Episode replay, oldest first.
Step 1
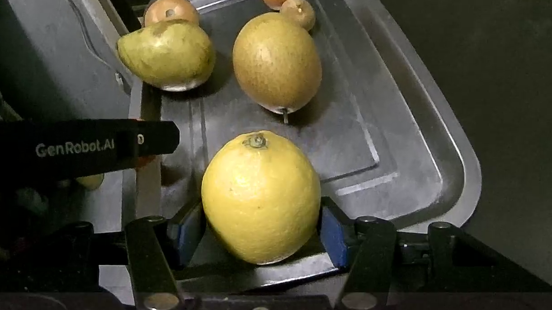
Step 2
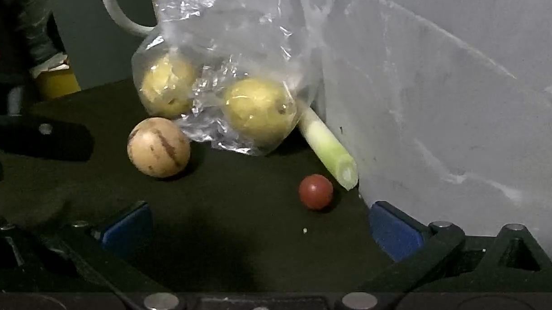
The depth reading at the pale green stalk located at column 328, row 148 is 25 centimetres.
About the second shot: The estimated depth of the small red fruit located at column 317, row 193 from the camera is 22 centimetres.
